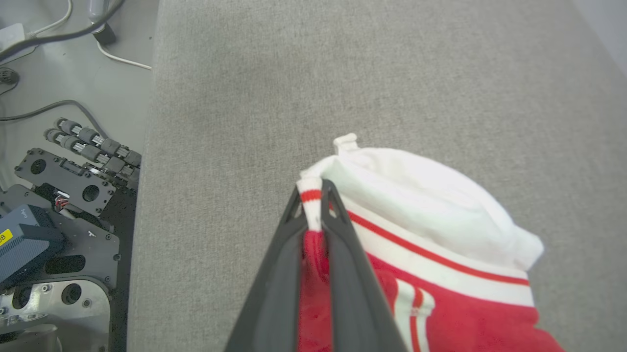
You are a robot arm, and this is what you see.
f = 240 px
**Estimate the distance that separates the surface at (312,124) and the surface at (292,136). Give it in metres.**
Roughly 0.017 m.

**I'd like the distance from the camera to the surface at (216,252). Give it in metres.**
It's 0.148 m away.

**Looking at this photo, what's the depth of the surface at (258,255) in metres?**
0.144 m, roughly.

